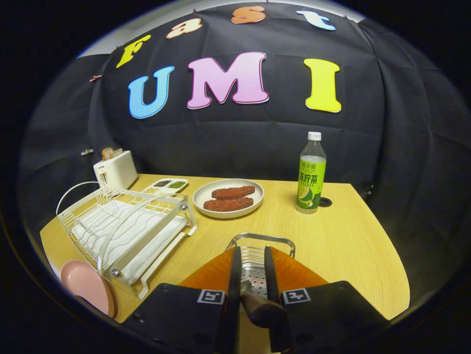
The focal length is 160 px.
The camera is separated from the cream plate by 481 millimetres.
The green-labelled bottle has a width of 61 millimetres.
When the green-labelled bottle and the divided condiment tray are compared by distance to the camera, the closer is the green-labelled bottle.
